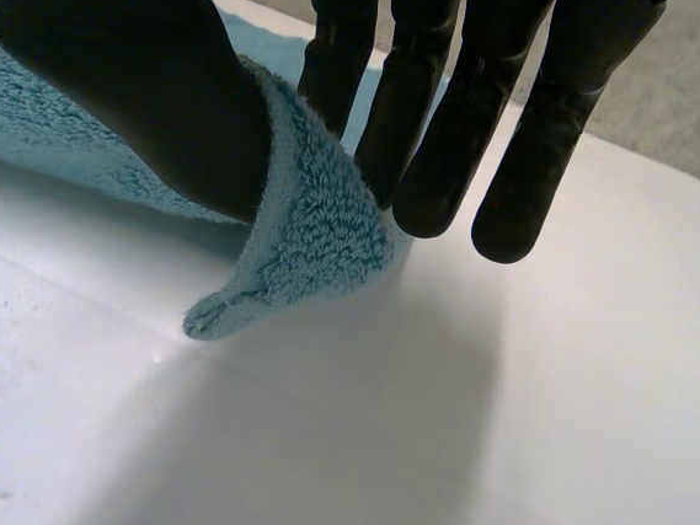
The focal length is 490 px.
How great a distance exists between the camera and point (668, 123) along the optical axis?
548mm

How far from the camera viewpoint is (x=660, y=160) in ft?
1.87

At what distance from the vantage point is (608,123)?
1.861ft

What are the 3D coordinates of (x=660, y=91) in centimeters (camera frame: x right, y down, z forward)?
(35.0, -19.3, 53.5)

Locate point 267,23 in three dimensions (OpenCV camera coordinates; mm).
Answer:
(-100, -290, 578)

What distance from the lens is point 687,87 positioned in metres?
0.53

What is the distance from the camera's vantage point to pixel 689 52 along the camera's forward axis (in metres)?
0.51

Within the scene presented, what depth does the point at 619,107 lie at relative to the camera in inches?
21.87

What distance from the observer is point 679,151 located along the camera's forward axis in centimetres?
55.9

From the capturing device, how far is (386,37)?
58.3 centimetres

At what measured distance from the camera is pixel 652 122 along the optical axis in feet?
1.81
